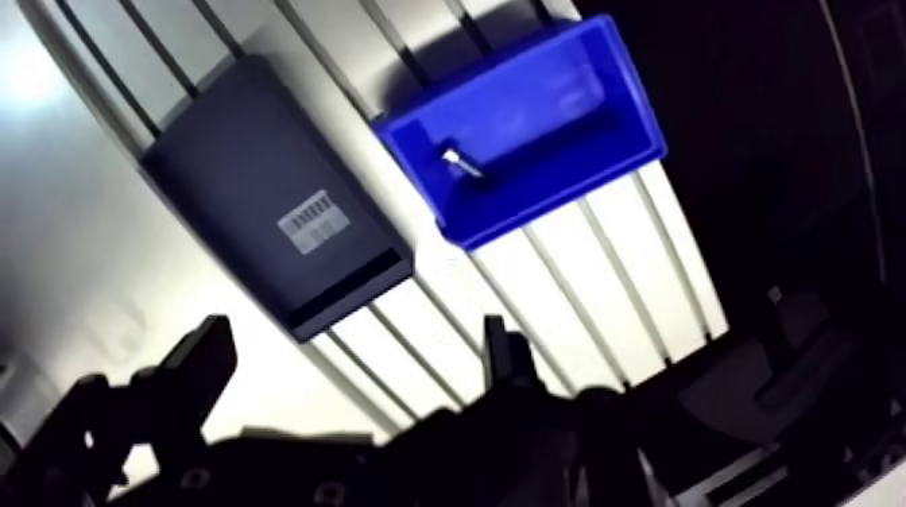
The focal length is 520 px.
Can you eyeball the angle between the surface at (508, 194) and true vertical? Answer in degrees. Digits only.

5

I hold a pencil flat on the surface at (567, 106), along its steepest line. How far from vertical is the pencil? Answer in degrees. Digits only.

87

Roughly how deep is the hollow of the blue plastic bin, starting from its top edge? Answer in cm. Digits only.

7.1

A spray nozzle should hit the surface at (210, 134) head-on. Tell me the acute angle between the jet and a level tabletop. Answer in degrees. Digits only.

87

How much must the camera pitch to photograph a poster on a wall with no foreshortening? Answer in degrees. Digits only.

65

